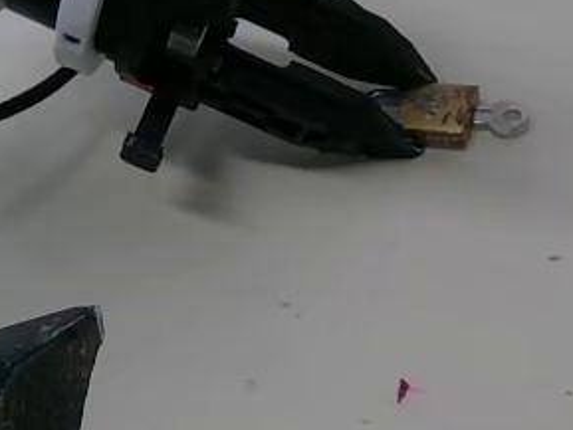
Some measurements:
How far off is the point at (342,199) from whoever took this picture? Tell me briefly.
Depth: 25.3 cm.
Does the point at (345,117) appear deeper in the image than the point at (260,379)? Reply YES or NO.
YES
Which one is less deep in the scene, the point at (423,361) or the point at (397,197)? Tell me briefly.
Going with the point at (423,361).
